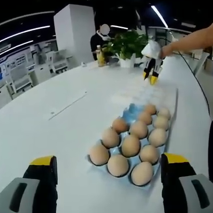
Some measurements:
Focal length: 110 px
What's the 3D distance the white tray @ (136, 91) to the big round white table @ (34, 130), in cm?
44.2 centimeters

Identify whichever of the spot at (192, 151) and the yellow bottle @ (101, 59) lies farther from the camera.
The yellow bottle @ (101, 59)

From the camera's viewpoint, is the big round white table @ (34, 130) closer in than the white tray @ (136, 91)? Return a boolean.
True

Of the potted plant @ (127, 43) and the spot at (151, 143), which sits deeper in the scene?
The potted plant @ (127, 43)

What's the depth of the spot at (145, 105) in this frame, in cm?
31.4 centimeters

